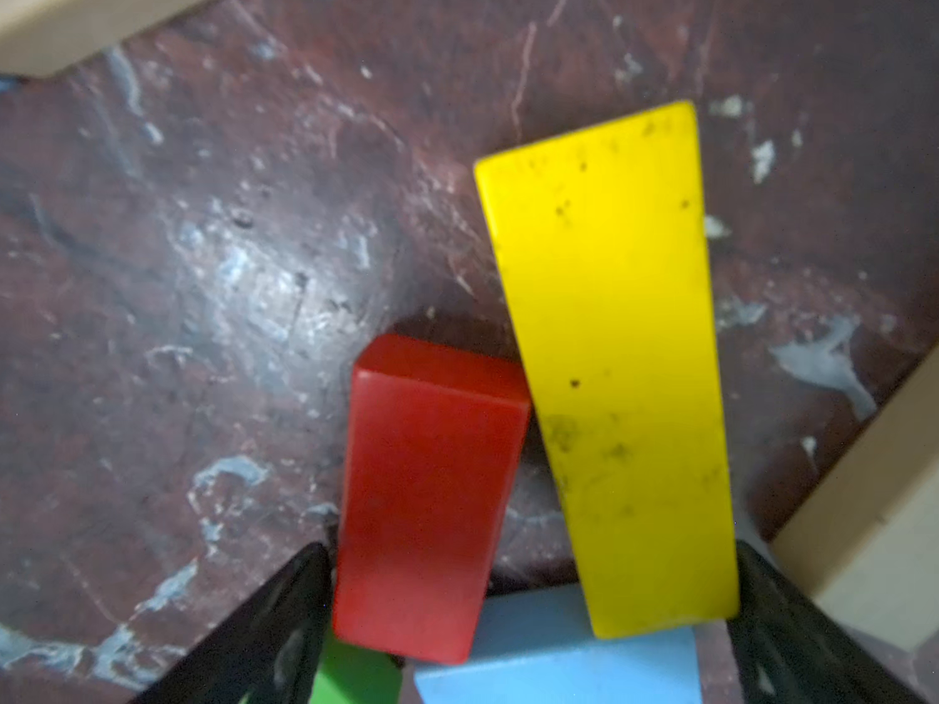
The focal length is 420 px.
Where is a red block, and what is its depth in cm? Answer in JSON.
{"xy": [439, 402], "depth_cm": 6.6}
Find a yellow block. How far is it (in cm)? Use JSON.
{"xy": [593, 201], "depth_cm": 5.8}
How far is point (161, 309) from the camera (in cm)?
7.9
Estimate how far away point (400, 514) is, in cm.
7.4
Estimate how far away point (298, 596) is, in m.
0.081
